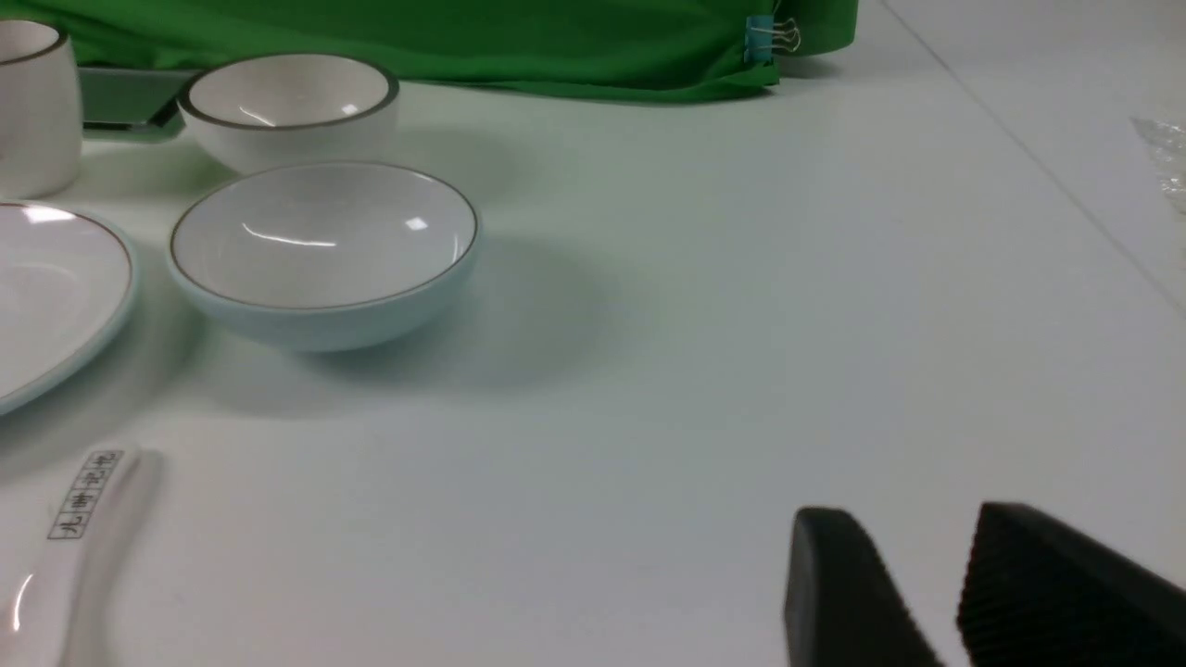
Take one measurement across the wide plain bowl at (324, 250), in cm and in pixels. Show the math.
Real span ≈ 12.4 cm
Opposite edges: (170, 257), (477, 257)
Span in the image = 477 − 170 = 307 px
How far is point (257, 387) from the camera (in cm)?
34.5
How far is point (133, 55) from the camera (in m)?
0.607
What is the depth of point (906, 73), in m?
0.701
